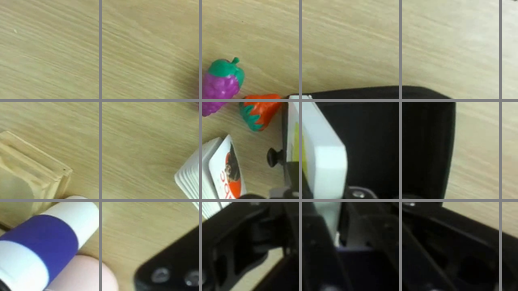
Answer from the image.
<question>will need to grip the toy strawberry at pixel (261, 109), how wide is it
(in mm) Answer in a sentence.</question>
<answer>For the toy strawberry at pixel (261, 109), the width is 44mm.</answer>
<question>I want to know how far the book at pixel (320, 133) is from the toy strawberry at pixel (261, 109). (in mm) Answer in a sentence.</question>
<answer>The book at pixel (320, 133) and the toy strawberry at pixel (261, 109) sit about 196mm from each other.</answer>
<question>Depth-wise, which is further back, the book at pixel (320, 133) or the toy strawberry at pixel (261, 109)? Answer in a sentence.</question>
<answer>Of the book at pixel (320, 133) and the toy strawberry at pixel (261, 109), the one sitting further away is the toy strawberry.</answer>
